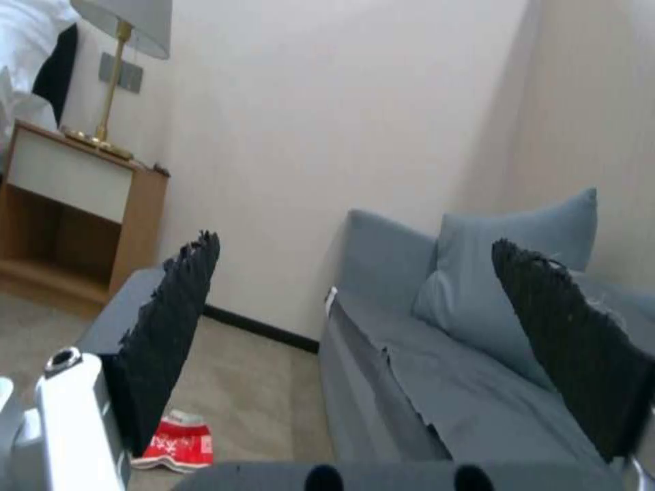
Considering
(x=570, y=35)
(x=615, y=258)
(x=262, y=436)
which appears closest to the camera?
(x=262, y=436)

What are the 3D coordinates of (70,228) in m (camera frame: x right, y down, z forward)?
(-1.101, -0.054, 1.411)

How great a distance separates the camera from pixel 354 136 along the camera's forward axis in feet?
5.401

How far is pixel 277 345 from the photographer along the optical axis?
1.586 m

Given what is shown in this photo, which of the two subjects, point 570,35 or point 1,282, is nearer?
point 1,282

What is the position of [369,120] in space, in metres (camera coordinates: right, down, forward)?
(0.205, -0.467, 1.652)

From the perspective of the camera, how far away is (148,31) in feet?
3.951

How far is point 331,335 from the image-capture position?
114.3 cm

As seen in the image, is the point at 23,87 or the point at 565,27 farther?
the point at 565,27

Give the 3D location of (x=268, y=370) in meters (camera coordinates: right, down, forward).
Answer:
(-0.235, 0.369, 1.304)

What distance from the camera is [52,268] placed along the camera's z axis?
4.088 ft

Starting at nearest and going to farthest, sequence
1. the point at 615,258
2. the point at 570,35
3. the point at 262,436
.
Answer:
the point at 262,436, the point at 615,258, the point at 570,35

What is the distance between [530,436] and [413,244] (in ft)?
3.333

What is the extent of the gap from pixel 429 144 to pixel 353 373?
1.155 meters

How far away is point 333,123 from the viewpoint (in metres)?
1.632

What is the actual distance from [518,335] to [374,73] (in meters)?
1.109

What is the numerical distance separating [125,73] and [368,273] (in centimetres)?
130.4

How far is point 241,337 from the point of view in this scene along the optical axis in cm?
150.0

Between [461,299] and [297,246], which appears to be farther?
[297,246]

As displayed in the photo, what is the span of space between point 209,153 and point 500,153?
4.842ft

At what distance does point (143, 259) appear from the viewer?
4.544 feet

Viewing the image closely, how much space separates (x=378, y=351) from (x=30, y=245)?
1368 millimetres

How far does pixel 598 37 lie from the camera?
130.9 cm
